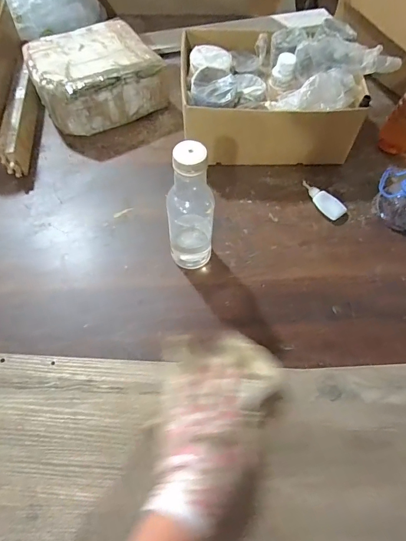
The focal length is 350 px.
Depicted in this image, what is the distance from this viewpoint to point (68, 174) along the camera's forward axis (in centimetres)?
63.9

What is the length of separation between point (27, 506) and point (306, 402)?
32.2cm

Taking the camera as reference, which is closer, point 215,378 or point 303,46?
point 215,378

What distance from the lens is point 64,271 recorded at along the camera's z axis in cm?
54.1

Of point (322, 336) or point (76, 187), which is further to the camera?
point (76, 187)

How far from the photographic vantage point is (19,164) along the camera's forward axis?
61.0 centimetres

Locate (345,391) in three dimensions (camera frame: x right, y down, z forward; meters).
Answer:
(0.181, 0.153, 0.438)

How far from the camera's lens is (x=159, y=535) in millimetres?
309

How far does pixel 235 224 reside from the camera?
60.0 cm

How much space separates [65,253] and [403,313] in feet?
1.752

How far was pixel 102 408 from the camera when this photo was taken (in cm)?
40.6

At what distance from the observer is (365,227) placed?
1.979 ft

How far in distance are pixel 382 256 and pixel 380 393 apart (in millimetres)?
242

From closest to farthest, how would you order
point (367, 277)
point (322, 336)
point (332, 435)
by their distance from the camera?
point (332, 435), point (322, 336), point (367, 277)

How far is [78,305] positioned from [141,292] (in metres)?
0.093

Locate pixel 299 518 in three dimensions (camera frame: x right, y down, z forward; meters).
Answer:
(0.099, 0.255, 0.354)

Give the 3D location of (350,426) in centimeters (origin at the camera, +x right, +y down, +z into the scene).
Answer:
(17.5, 18.4, 40.6)

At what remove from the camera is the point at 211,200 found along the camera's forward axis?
1.497 ft

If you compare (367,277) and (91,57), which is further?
(91,57)

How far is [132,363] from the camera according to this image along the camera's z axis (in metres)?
0.450

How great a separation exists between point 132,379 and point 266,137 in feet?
1.494

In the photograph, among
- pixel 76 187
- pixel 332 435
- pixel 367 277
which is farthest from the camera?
pixel 76 187

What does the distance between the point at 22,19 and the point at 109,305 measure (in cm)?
65.0
